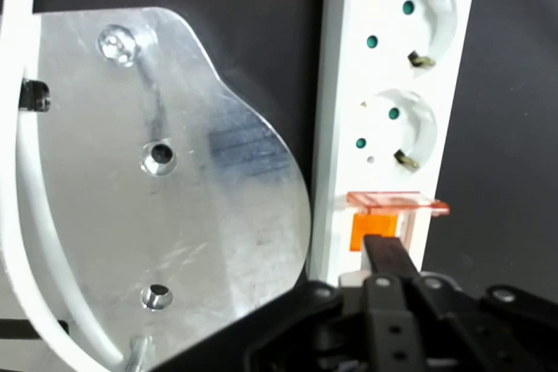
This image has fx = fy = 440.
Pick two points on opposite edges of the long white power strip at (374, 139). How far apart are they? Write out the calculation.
Physical size ≈ 5.6 cm
Edges: (316, 136), (443, 144)
Size in pixels = √((443 - 316)² + (144 - 136)²) = 127 px
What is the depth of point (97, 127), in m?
0.182
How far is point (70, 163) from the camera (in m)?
0.187
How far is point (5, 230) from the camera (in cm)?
17.5
